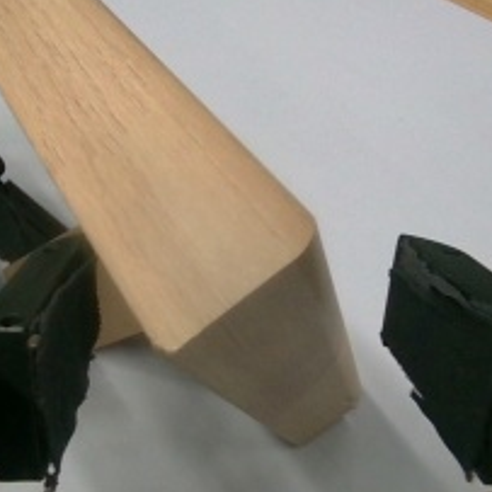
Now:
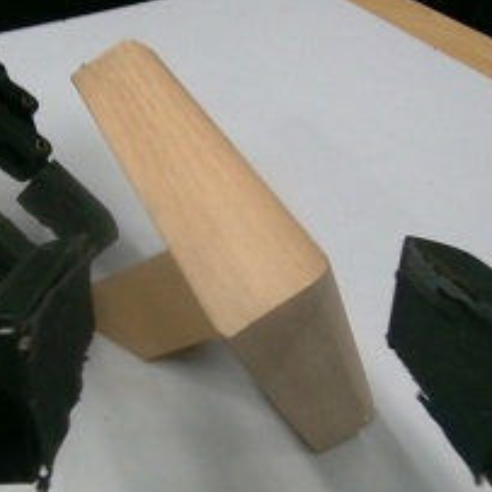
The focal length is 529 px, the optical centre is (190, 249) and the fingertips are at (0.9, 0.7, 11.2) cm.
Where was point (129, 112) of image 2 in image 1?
[18, 31]
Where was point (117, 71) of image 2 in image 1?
out of view
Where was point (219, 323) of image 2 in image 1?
[156, 336]
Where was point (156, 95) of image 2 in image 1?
[57, 7]
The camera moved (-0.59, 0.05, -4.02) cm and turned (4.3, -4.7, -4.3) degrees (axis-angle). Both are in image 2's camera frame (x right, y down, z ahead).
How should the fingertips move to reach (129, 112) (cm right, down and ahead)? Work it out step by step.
Match in image 1: (18, 31)
Lens distortion: small
Corrected for the turn = (18, 31) rotated by (-4.3, 4.7, 4.3) degrees = (83, 70)
Disparity in x = 83 - 129 = -46 px
Pixels from centre = 83 - 190 = -107 px
Depth = (focal length * move right - pixels from centre * move ahead) / disparity = (529 * (-0.59) - (-107) * (-4.02)) / (-46) = (-312.11 - 430.14) / (-46) = -742.25 / (-46) = 16.1 cm
Right of the camera = (x - centre x) * depth / focal length = (129 - 190) * 16.1 / 529 = -1.9 cm
Down from the camera = (y - centre y) * depth / focal length = (112 - 249) * 16.1 / 529 = -4.2 cm
From the fingertips = (right, down, depth) - fingertips = (-1.9, -4.2, 16.1) - (0.9, 0.7, 11.2) = (-2.8, -4.9, 4.9) cm
Between the fingers? no
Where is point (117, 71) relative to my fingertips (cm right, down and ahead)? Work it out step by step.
Match in image 1: out of view, so can't triangulate
Depth by eye ~ 17.4 cm
Right of the camera = (x - centre x) * depth / focal length = (117 - 190) * 17.4 / 529 = -2.4 cm
Down from the camera = (y - centre y) * depth / focal length = (71 - 249) * 17.4 / 529 = -5.9 cm
From the fingertips = (right, down, depth) - fingertips = (-2.4, -5.9, 17.4) - (0.9, 0.7, 11.2) = (-3.3, -6.6, 6.2) cm
Between the fingers? no
